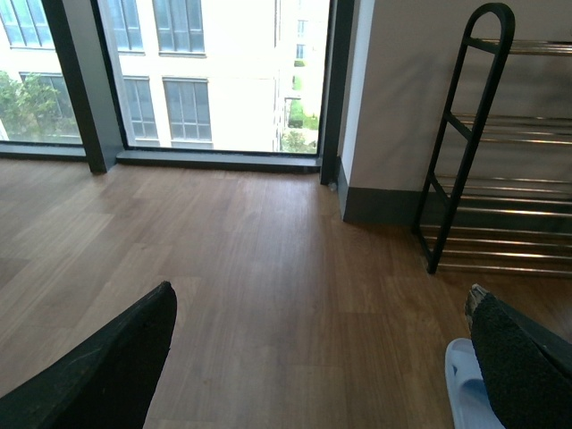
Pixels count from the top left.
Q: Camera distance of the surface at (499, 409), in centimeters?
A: 8.6
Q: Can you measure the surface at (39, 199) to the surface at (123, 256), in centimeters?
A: 49.7
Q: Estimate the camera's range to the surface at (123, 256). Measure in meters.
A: 0.899
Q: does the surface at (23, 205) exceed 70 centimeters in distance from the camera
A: yes
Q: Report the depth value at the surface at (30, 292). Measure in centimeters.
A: 78.7
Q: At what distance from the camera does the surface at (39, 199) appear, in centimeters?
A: 115.6
